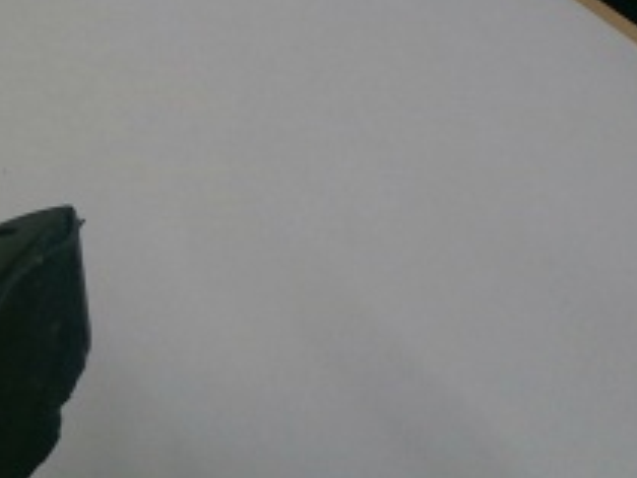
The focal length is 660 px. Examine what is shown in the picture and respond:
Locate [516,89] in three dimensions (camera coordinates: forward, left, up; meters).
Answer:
(0.325, -0.098, 0.074)

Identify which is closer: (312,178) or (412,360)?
(412,360)

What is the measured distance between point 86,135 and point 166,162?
0.086 ft

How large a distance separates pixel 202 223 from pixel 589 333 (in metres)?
0.133

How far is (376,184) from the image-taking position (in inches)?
9.43

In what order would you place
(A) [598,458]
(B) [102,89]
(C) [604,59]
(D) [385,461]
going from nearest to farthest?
(D) [385,461]
(A) [598,458]
(B) [102,89]
(C) [604,59]

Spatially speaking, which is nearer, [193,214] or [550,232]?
[193,214]

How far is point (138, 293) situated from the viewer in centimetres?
17.6

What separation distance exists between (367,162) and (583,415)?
11.1cm

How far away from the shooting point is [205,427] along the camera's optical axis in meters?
0.159

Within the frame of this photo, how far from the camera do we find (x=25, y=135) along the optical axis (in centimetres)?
19.9

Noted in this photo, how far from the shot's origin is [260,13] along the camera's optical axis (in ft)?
0.957

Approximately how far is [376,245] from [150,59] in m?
0.109

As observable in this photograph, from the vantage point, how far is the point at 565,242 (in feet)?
0.834

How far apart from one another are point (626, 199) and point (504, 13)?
5.98 inches

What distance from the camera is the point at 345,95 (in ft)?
0.890

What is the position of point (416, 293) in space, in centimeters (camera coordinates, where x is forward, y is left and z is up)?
(21.1, -3.1, -1.7)

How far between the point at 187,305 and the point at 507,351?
0.099 meters

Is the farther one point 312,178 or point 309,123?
point 309,123

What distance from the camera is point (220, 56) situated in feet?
0.854

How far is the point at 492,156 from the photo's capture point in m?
0.277

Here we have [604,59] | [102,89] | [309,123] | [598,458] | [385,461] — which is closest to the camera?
[385,461]

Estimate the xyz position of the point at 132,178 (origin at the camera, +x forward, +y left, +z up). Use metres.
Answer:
(0.202, 0.057, 0.019)
